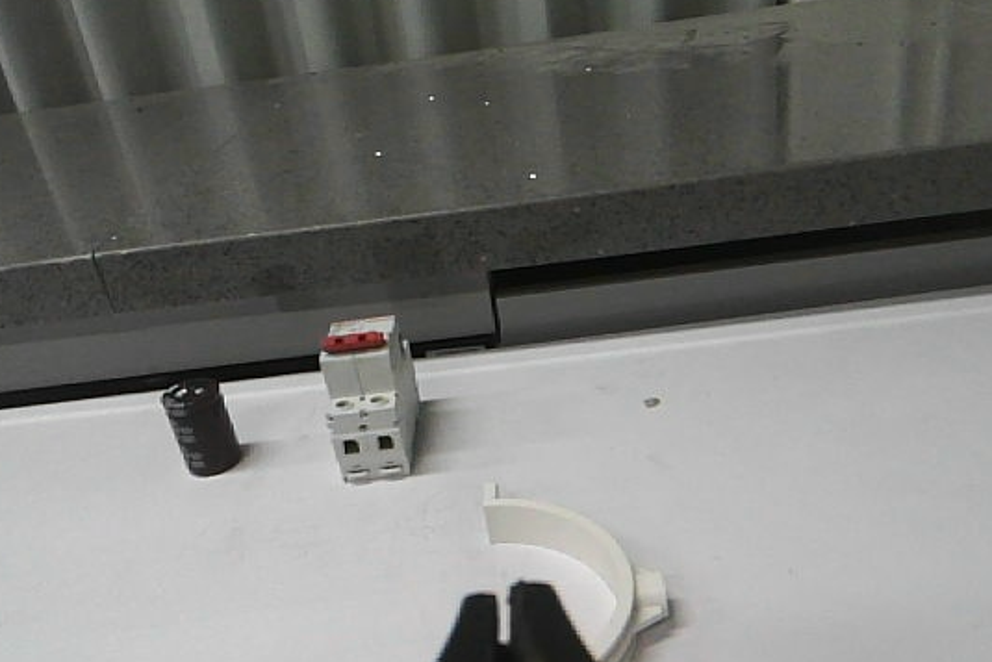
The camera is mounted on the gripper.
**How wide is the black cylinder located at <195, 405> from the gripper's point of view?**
2.8 centimetres

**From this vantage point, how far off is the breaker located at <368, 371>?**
45.6 centimetres

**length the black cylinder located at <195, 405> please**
5.3 centimetres

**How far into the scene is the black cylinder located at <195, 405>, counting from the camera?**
47.8 centimetres

